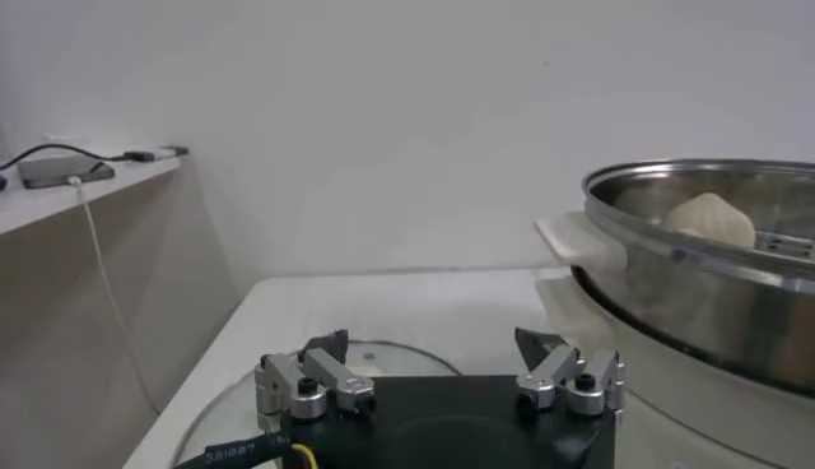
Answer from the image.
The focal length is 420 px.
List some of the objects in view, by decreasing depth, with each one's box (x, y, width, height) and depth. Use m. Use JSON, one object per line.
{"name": "white electric cooker", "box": [536, 159, 279, 310], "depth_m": 0.233}
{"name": "metal steamer pot", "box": [539, 159, 276, 239], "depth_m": 0.219}

